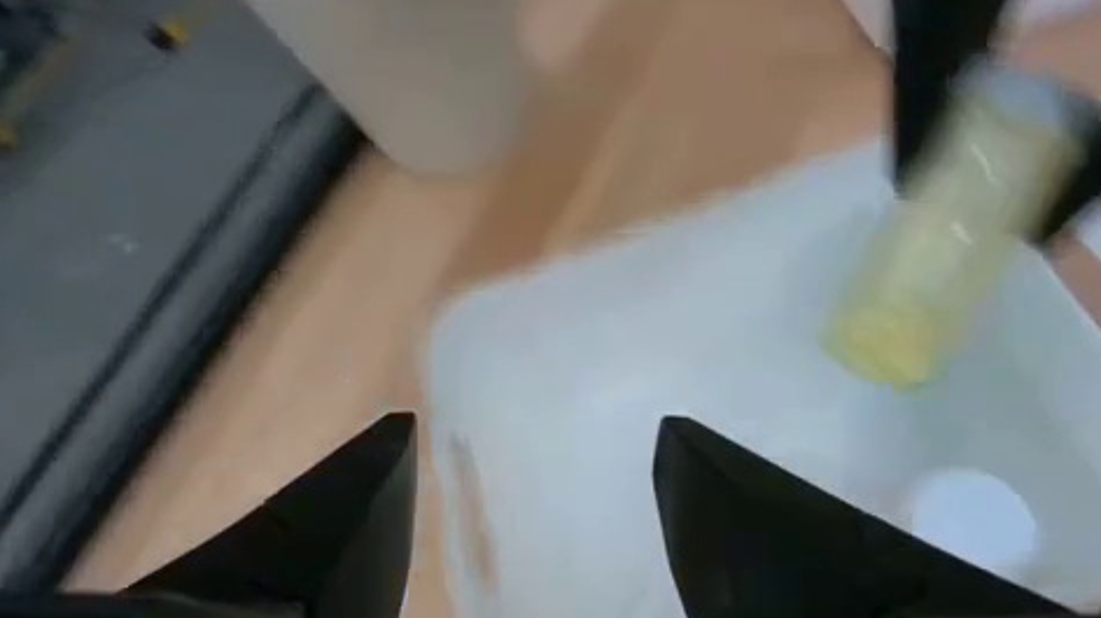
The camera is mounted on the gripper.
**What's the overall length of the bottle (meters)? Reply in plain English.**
The longest measurement of the bottle is around 0.068 m.

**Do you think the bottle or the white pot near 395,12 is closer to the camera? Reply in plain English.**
Measured from the camera, the closer of the bottle and the white pot near 395,12 is the bottle.

